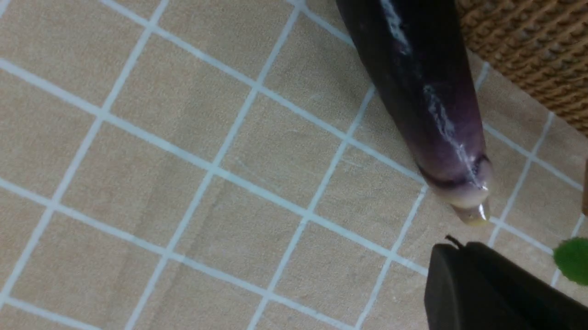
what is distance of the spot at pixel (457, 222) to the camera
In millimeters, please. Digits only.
217
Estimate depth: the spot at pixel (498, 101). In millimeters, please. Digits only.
221
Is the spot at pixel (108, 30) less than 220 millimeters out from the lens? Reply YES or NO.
YES
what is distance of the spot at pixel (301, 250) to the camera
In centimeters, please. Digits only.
19.3
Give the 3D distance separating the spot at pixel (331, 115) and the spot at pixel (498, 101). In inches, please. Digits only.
3.7
